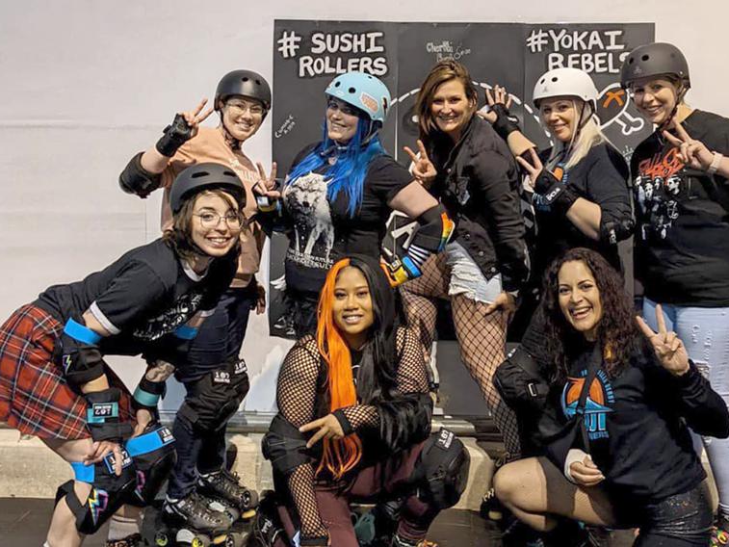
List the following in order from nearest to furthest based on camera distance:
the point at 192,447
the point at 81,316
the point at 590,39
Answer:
the point at 81,316 → the point at 192,447 → the point at 590,39

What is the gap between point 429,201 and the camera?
353 cm

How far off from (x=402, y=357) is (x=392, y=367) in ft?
0.20

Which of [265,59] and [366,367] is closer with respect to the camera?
[366,367]

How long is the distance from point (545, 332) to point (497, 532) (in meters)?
1.09

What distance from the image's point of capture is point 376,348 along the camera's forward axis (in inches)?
133

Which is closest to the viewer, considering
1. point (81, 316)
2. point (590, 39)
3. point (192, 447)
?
point (81, 316)

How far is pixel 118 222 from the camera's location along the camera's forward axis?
457cm

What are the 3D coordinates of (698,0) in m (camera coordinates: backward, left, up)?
(-4.28, -1.57, 1.29)

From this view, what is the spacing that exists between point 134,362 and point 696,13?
10.5 ft

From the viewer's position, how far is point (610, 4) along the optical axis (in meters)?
4.35

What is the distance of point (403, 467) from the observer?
341cm

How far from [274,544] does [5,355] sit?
1178mm

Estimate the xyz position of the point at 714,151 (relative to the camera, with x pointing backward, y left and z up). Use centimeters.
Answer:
(-340, -131, 46)

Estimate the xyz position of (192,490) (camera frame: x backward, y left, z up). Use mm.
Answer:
(-3792, 710, -895)

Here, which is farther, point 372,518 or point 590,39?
point 590,39

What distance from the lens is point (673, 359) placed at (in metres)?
2.85

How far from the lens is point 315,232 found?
356 cm

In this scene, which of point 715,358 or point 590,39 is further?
point 590,39

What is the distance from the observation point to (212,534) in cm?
373

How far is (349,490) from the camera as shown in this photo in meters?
3.40

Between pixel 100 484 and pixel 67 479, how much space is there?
135 centimetres

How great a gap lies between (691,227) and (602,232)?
339 mm
